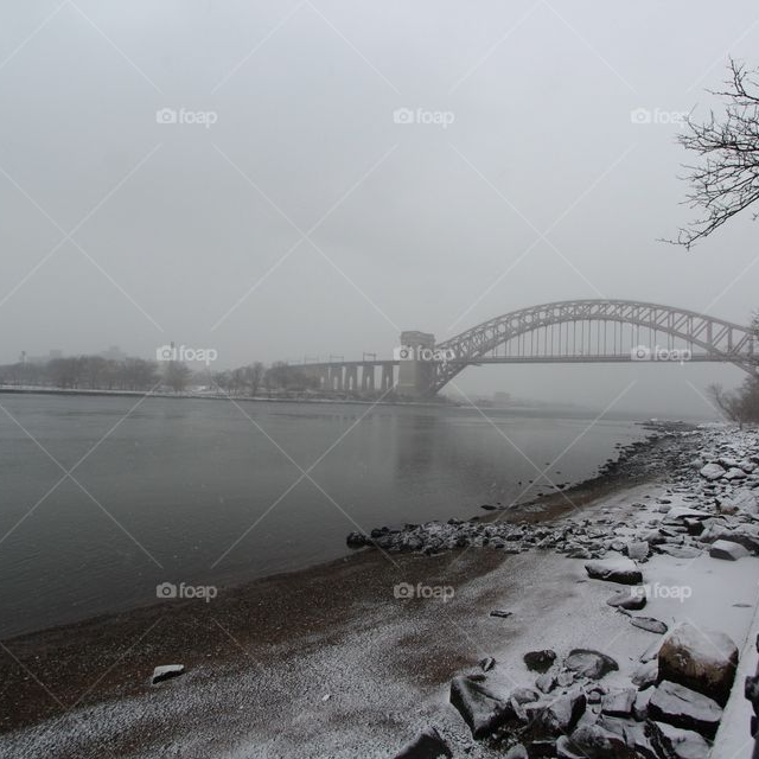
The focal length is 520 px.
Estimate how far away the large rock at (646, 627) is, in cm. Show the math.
Edges: (629, 619), (668, 629)
True span ≈ 37.2 cm
Span in the image = sqrt((668 - 629)^2 + (629 - 619)^2) = 40 px
Distance from the camera = focal length * true span / span in the image = 520 * 37.2 / 40 = 483.6 cm
